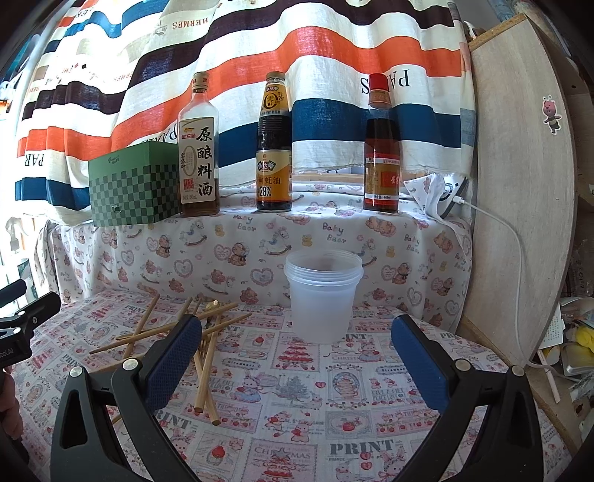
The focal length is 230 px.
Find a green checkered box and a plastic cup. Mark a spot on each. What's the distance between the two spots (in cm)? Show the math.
Green checkered box: pixel (133, 183), depth ≈ 28.7 cm
Plastic cup: pixel (325, 278), depth ≈ 24.2 cm
Offset in the image plane ≈ 32.6 cm
Depth offset = 28.7 − 24.2 = 4.5 cm
Total distance = √(offset in the image plane² + depth offset²) = √(32.6² + 4.5²) = 32.9 cm
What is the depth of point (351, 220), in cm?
32.6
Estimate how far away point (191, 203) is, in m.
0.338
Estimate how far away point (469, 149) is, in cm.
27.2
